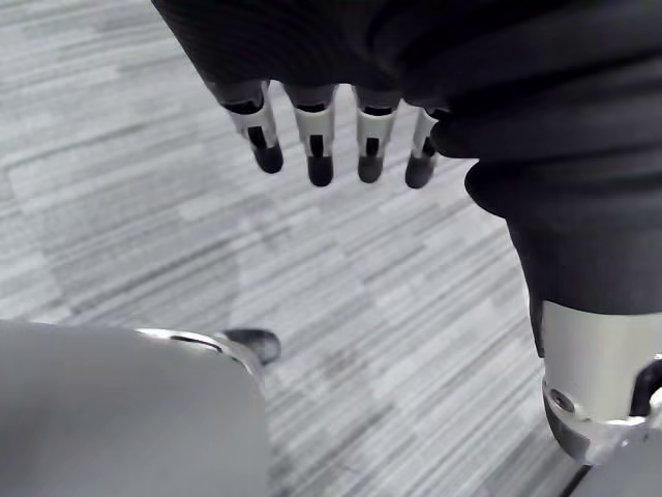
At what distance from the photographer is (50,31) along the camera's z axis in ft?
2.110

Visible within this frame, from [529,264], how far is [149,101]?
802 mm

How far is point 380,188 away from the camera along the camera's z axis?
74.1cm

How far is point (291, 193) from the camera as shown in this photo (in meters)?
0.675

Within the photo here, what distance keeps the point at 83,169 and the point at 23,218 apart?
0.419ft

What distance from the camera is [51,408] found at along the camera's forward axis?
13.1 centimetres

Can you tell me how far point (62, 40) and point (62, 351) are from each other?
83.8cm

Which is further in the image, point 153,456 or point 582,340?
point 153,456

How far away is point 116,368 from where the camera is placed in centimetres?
15.9

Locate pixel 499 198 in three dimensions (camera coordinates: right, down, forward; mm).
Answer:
(32, -12, 63)

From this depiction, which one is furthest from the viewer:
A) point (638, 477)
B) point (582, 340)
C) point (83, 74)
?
point (83, 74)

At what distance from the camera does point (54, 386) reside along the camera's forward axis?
13.6 cm

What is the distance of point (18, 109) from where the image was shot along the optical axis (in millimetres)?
577

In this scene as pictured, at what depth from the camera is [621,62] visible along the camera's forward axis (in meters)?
0.041

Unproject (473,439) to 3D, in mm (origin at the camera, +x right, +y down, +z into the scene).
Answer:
(261, 362, 619)

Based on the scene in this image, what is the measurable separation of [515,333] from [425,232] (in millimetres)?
310

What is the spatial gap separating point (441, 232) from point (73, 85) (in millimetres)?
838

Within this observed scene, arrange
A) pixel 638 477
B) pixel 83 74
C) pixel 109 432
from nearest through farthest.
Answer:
pixel 109 432 → pixel 638 477 → pixel 83 74

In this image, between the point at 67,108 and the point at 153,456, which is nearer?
the point at 153,456

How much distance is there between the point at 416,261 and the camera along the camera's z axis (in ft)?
2.320

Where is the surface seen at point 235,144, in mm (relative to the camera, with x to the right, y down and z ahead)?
(-230, -243, 676)

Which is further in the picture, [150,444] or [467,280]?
[467,280]

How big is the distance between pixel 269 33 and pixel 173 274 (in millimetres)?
573
